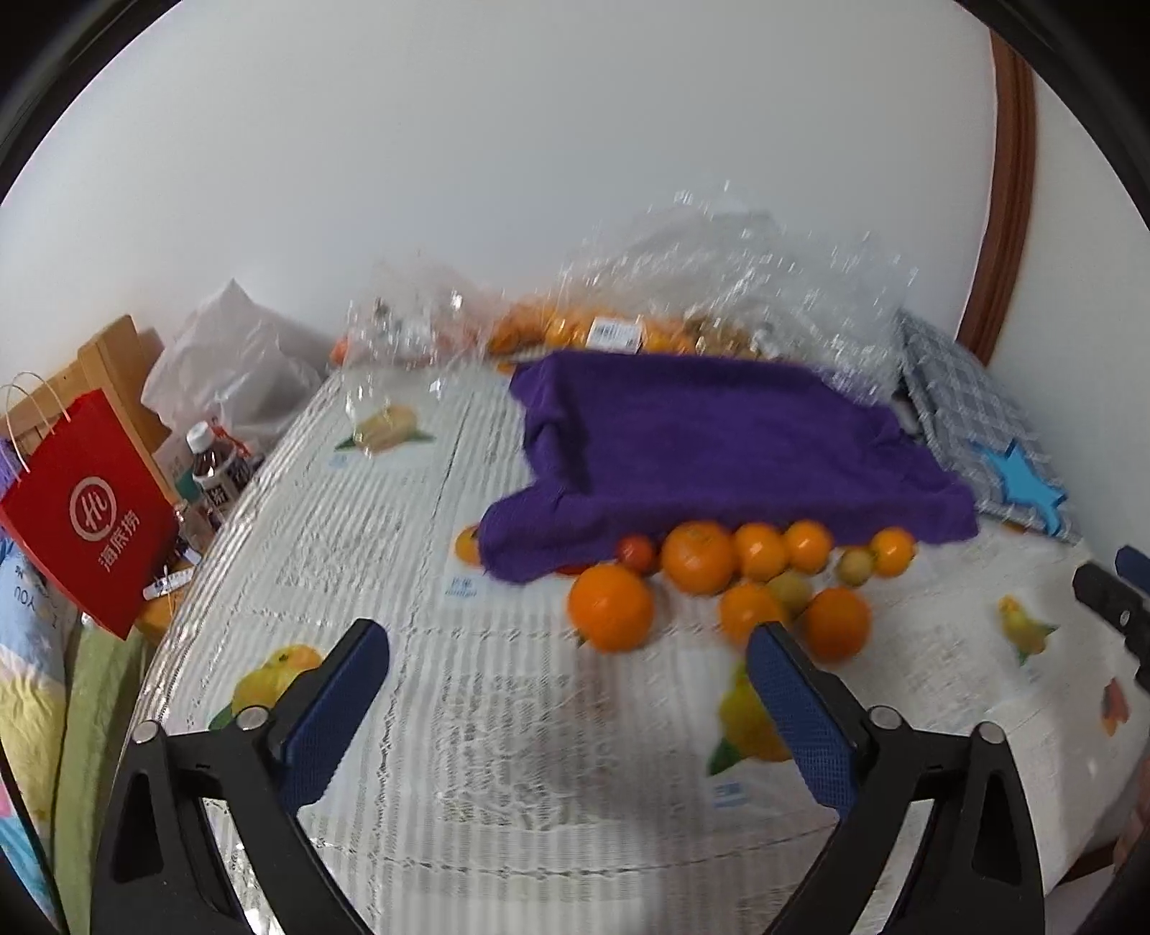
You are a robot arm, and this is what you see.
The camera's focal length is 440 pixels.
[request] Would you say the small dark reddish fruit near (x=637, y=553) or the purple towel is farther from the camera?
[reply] the purple towel
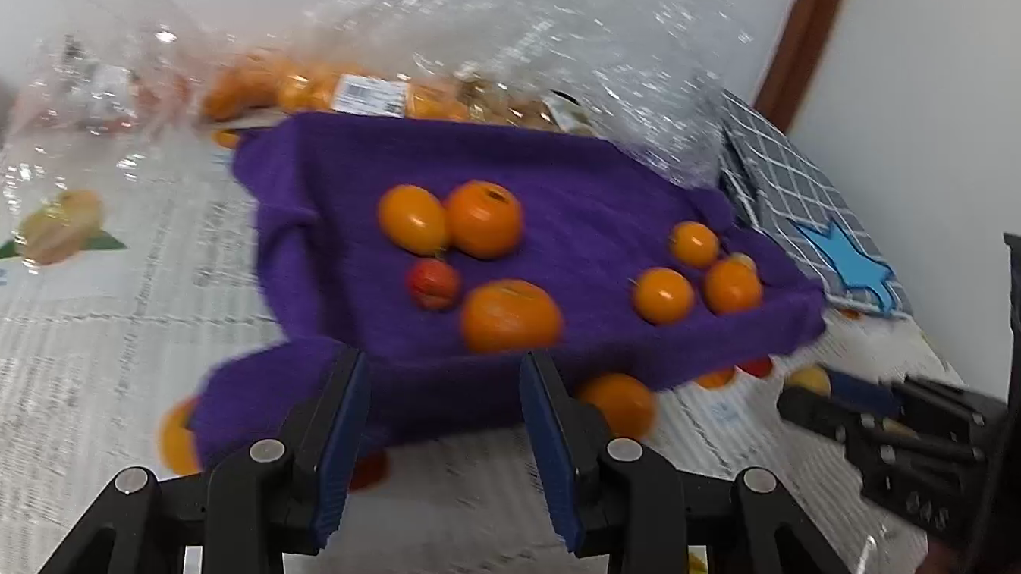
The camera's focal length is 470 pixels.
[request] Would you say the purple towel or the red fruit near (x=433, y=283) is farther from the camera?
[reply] the purple towel
